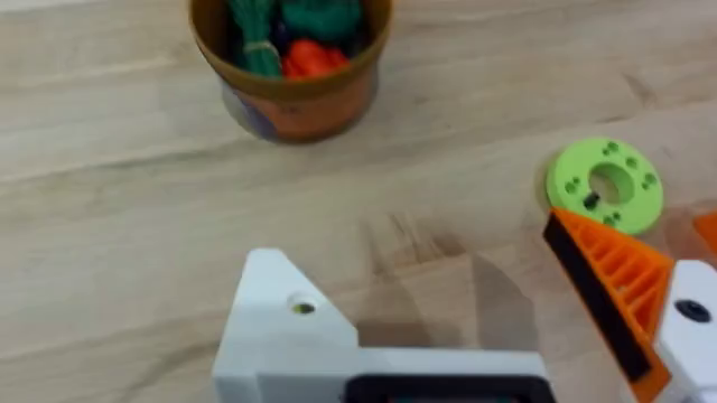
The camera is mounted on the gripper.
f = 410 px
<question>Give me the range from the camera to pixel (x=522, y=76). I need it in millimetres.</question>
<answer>Depth: 390 mm.</answer>
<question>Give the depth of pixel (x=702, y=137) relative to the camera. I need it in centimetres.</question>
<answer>37.3 cm.</answer>
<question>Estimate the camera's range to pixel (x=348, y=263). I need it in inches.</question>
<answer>Its depth is about 12.4 in.</answer>
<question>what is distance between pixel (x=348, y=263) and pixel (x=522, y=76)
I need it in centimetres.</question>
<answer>Roughly 24.7 cm in a straight line.</answer>
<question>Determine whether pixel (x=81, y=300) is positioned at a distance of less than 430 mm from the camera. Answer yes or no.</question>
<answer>Yes</answer>
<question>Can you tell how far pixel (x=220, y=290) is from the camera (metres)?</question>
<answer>I'd say 0.302 m.</answer>
